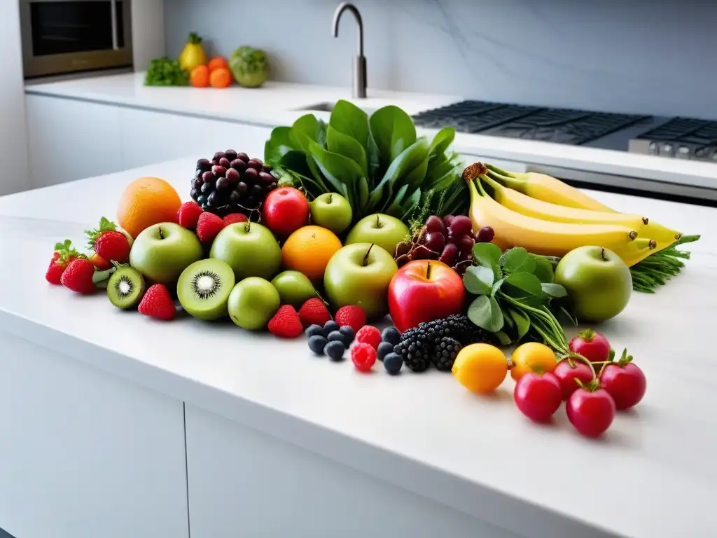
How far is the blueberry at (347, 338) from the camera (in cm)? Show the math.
Edges: (347, 325), (347, 347)
Physical size ≈ 2.9 cm
Apparent size = 347 - 325 = 22 px
Focal length ≈ 800 px
Depth = focal length × physical size / apparent size = 800 × 2.9 / 22 = 105.5 cm
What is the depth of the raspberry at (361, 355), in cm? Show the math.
Edges: (363, 342), (363, 372)
Physical size ≈ 3.7 cm
Apparent size = 372 - 342 = 30 px
Depth = focal length × physical size / apparent size = 800 × 3.7 / 30 = 98.7 cm
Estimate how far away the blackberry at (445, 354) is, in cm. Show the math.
Edges: (453, 337), (437, 368)
Physical size ≈ 4.3 cm
Apparent size = √((453 - 437)² + (368 - 337)²) = 35 px
Depth = focal length × physical size / apparent size = 800 × 4.3 / 35 = 98.3 cm
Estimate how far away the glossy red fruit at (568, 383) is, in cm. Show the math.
Edges: (562, 398), (594, 373)
Physical size ≈ 4.5 cm
Apparent size = √((594 - 562)² + (398 - 373)²) = 41 px
Depth = focal length × physical size / apparent size = 800 × 4.5 / 41 = 87.8 cm
